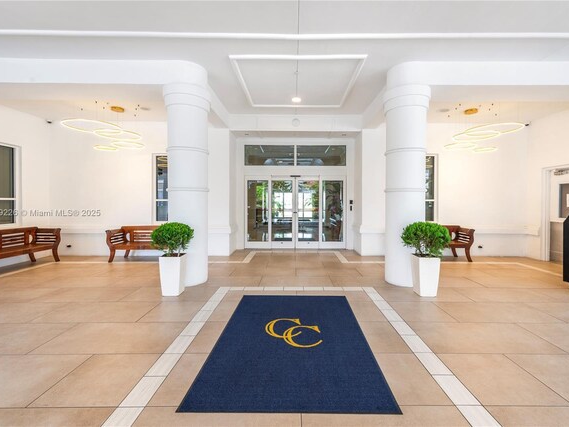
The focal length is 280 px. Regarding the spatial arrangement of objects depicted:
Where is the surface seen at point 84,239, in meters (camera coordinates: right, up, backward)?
(-5.28, -0.69, -7.67)

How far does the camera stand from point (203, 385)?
2132 mm

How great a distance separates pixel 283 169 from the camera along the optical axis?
8457mm

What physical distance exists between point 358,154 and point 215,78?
13.8 ft

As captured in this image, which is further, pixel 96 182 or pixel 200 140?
pixel 96 182

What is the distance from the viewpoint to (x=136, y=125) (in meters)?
7.72

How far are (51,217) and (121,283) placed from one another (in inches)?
173

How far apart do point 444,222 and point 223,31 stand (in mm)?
7024

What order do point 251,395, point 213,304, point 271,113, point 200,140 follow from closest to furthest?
point 251,395, point 213,304, point 200,140, point 271,113

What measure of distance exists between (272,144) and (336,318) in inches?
239

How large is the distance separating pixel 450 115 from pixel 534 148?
2414mm

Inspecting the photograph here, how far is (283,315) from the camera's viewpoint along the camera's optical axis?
3487 millimetres

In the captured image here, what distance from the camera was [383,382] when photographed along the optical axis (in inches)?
84.1

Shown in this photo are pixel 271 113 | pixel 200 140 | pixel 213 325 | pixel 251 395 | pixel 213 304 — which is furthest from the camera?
pixel 271 113

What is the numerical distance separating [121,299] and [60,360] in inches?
64.3

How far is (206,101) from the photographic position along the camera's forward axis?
15.8 ft

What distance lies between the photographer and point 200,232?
474 centimetres

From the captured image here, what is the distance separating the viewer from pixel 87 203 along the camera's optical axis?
25.3ft

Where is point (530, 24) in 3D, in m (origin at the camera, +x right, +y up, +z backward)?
(3.16, 2.42, -3.56)

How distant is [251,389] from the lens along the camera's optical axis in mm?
2087

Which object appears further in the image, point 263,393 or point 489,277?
point 489,277

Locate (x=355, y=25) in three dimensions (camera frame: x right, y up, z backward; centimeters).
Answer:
(92, 242, -363)
